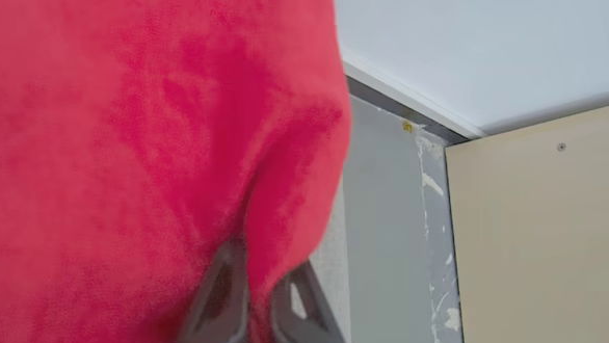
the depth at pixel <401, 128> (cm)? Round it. 89
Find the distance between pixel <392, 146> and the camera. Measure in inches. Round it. 33
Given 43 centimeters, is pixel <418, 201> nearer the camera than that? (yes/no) no
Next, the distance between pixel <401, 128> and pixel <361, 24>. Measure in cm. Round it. 29
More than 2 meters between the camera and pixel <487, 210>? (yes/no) no
